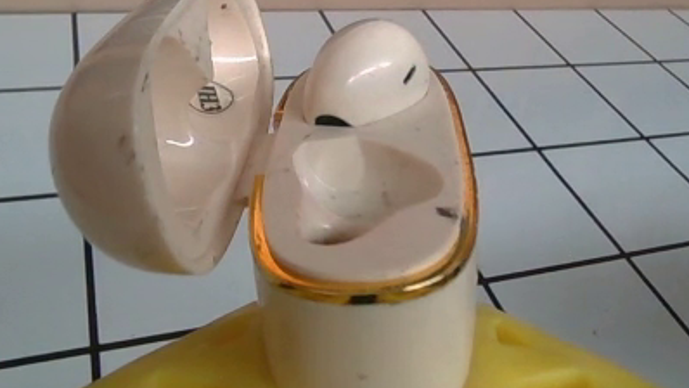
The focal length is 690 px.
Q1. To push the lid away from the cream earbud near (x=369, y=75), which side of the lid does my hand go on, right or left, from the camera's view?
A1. Right.

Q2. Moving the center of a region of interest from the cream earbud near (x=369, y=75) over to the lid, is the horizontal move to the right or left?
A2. Left.

